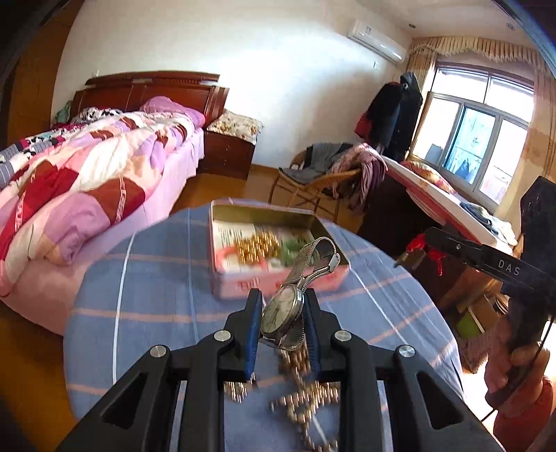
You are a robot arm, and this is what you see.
### I need to know: is the silver wristwatch near (281,313) nearer the camera than the pink tin box near (243,285) is? (yes/no)
yes

### Estimate how far from the lens the round table near (139,289) is.
8.3 inches

### Quick one: depth of the point at (378,374)?
2.4 inches

### For this image, determine the depth of the point at (213,140).
73.7 inches

